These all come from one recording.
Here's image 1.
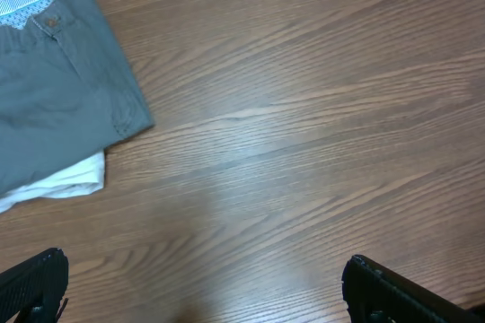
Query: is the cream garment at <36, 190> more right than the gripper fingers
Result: No.
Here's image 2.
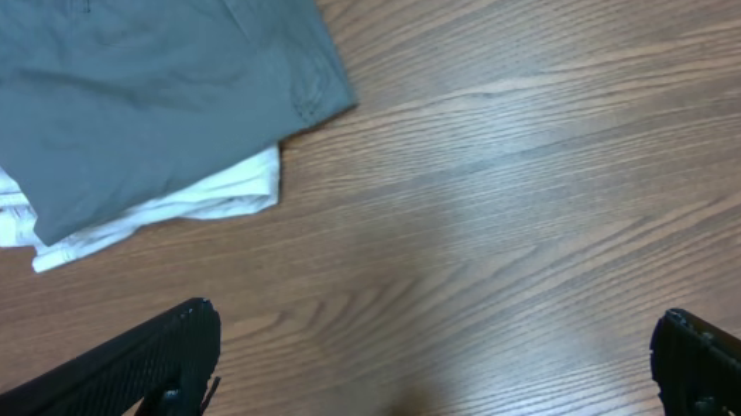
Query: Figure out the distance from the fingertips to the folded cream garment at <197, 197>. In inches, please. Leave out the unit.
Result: 14.5
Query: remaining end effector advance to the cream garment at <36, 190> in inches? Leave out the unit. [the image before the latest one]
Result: 10.8
